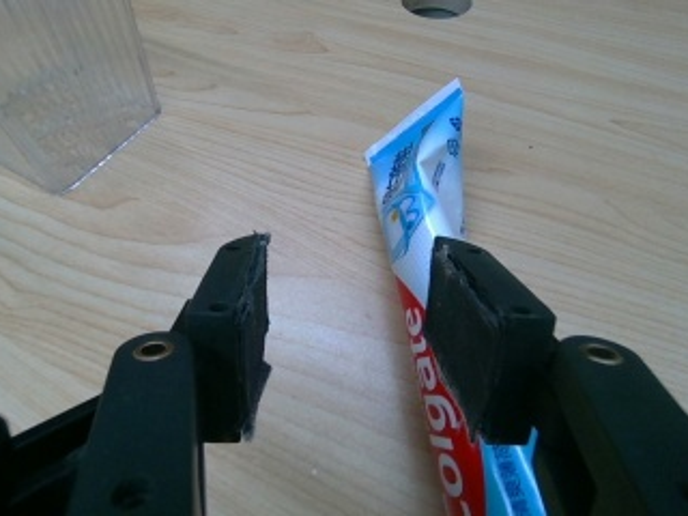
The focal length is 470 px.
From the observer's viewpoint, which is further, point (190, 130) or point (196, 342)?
point (190, 130)

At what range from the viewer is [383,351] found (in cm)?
18.4

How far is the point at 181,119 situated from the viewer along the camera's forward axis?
263 millimetres

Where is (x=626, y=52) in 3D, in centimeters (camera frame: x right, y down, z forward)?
(17.5, -12.8, 30.1)

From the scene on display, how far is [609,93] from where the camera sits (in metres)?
0.278

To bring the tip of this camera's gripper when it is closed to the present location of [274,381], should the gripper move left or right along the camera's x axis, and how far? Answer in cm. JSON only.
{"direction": "left", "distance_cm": 2.8}

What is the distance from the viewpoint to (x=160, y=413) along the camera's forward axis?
57 millimetres

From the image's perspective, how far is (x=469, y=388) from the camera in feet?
0.275

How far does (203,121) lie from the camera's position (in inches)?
10.34

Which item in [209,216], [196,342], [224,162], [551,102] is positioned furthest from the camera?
[551,102]

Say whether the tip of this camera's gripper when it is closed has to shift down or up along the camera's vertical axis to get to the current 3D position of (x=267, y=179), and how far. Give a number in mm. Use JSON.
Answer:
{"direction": "up", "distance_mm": 46}

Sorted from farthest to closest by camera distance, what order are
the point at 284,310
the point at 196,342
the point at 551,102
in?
the point at 551,102
the point at 284,310
the point at 196,342

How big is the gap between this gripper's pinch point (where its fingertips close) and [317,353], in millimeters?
78

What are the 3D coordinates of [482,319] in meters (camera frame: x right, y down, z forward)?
(0.023, 0.010, 0.079)

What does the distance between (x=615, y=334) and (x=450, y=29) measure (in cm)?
22.6

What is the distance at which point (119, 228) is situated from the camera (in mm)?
218

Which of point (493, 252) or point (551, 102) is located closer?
point (493, 252)

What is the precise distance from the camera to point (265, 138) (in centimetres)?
25.4

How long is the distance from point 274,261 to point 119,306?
0.069 meters

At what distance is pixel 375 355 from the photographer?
0.600 ft

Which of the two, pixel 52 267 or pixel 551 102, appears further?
pixel 551 102

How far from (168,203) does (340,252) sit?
3.57 inches

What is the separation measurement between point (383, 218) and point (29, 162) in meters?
0.170

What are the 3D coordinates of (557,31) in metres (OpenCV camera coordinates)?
(0.140, -0.149, 0.316)

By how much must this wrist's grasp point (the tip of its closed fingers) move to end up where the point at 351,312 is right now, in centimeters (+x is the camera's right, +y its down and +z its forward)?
(0.2, 1.6, 8.1)

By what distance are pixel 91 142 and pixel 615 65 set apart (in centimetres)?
30.6

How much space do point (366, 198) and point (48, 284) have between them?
0.498ft
